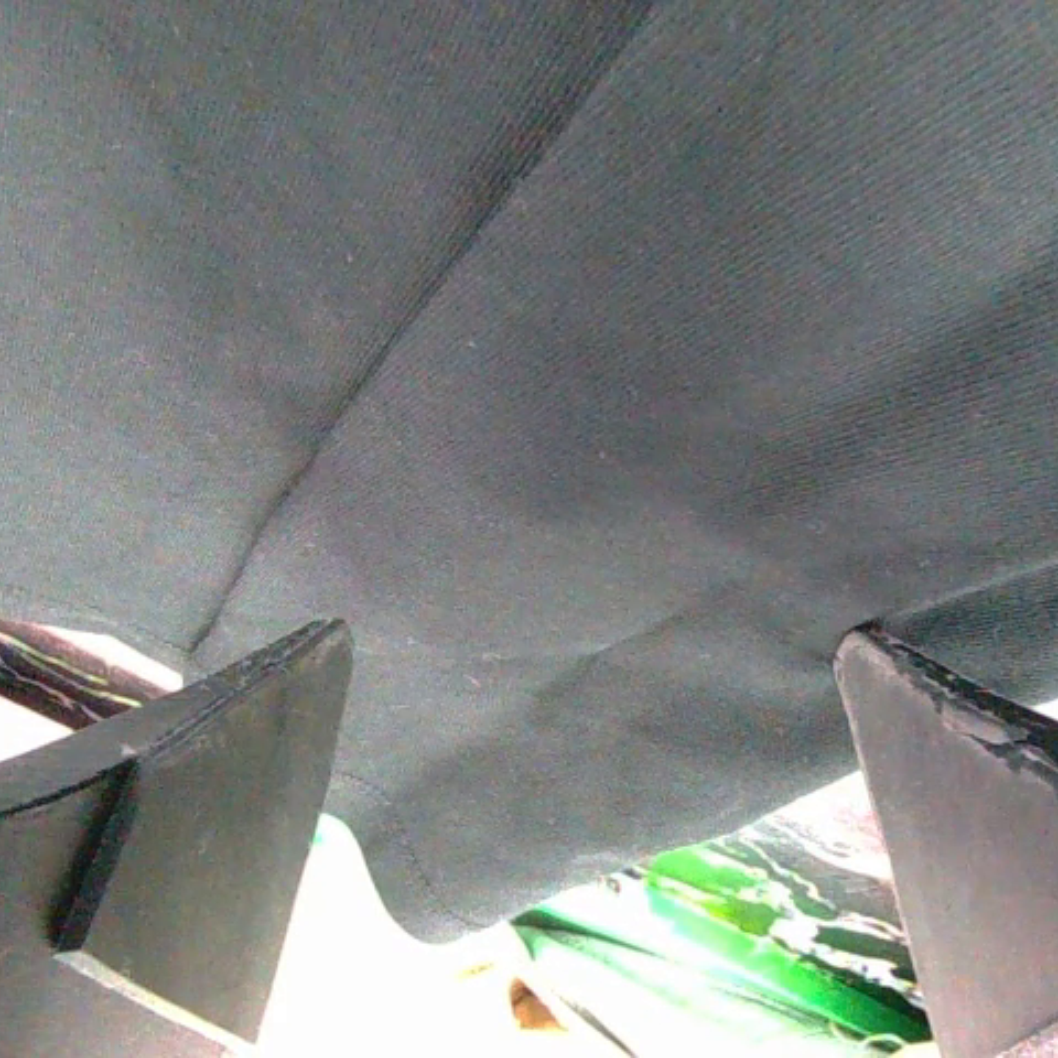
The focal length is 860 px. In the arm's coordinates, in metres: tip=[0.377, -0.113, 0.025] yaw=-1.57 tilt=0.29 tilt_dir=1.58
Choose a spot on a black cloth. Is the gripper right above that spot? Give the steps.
Black cloth: pixel (600, 351)
Going straight down, the gripper lands at: (611, 606)
Gap right in the picture ≈ -0.003 m
Gap up in the picture ≈ 0.055 m
Picture right, in the arm's axes = (cos(yaw), sin(yaw)) = (cos(-1.57), sin(-1.57)) = (0.001, -1.000)
Picture up, in the arm's axes = (-sin(yaw), cos(yaw)) = (1.000, 0.001)
Move = gap right · picture right + gap up · picture up = -0.003 · (0.001, -1.000) + 0.055 · (1.000, 0.001) = (0.055, 0.003) m
Goal = tip + move = (0.377, -0.113) + (0.055, 0.003) = (0.432, -0.110) m
Length of the move = √(0.055² + 0.003²) = 0.055 m
Lined up (within 0.02 m)? 0.055 ≥ 0.02, so no
